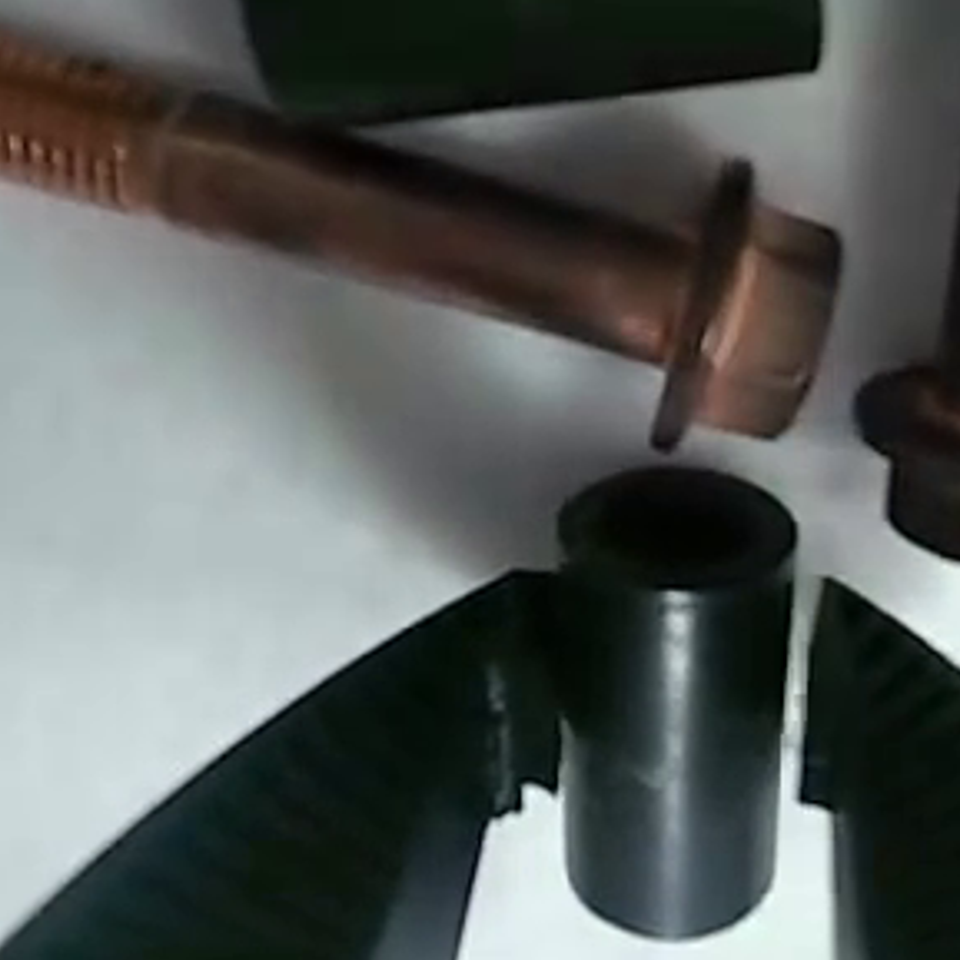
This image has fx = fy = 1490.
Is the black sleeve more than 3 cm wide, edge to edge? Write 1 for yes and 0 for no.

0

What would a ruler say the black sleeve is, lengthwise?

3.7 cm

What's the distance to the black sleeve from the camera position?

11.3 cm

